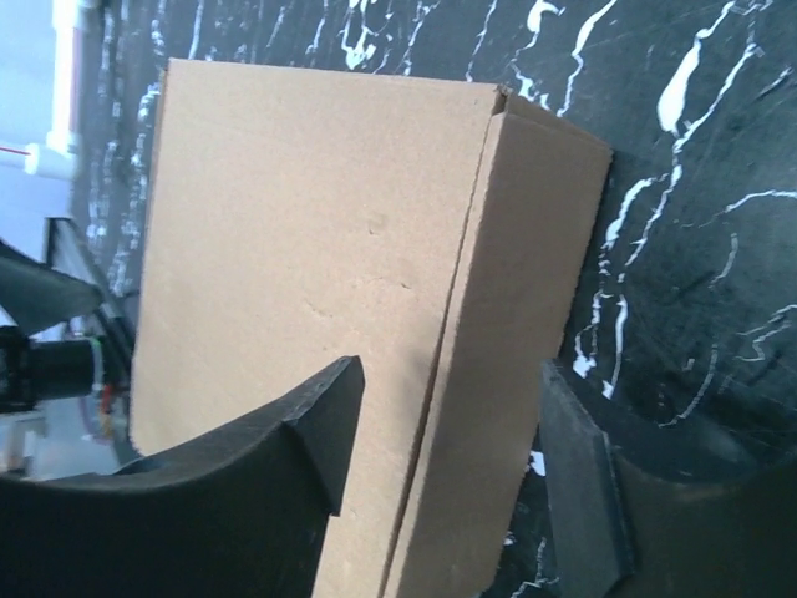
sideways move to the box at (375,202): 2.4 cm to the left.
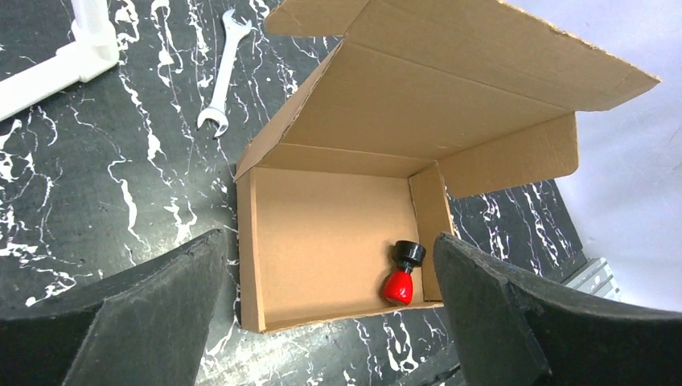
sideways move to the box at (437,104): 8.7 cm to the right.
